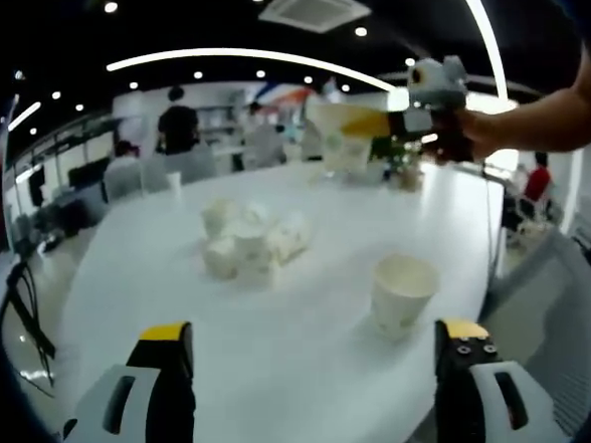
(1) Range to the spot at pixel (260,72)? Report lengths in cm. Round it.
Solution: 461
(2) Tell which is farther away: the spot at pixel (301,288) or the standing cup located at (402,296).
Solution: spot at pixel (301,288)
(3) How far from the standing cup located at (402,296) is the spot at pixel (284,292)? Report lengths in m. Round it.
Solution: 0.17
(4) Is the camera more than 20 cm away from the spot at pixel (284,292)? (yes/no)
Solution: Yes
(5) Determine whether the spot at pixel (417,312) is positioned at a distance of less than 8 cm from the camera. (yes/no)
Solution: No
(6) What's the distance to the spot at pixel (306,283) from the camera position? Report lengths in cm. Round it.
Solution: 31
